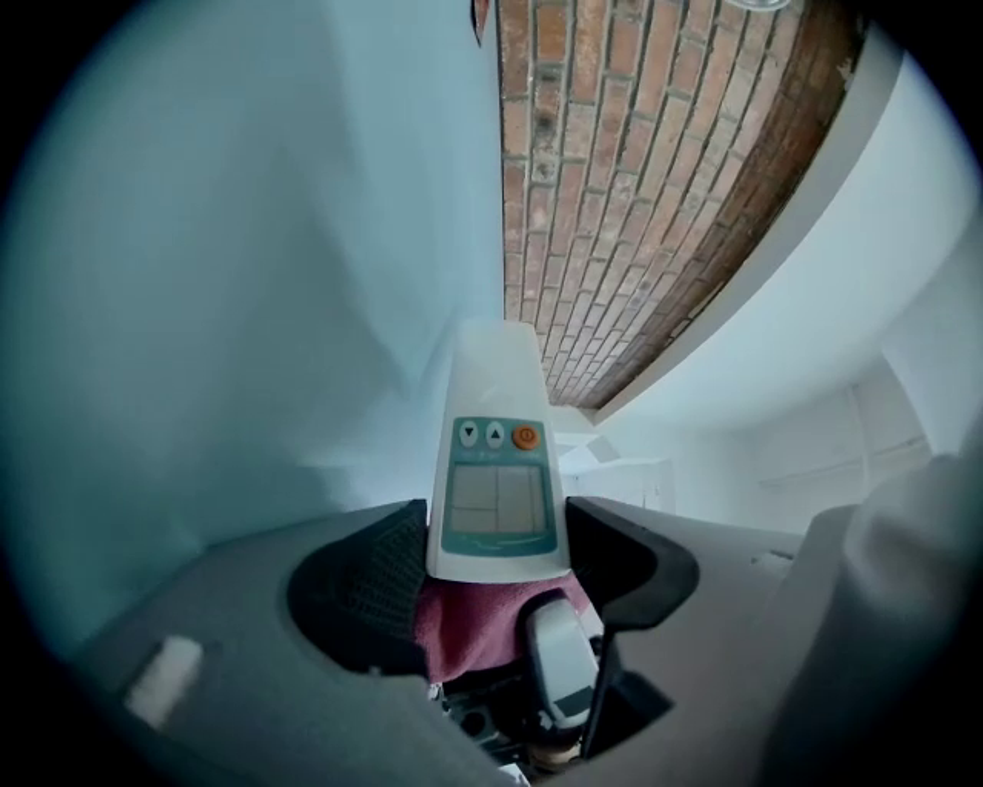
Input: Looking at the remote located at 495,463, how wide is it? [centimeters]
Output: Probably around 5.0 cm.
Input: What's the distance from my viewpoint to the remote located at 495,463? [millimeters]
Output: I'd estimate 94 mm.
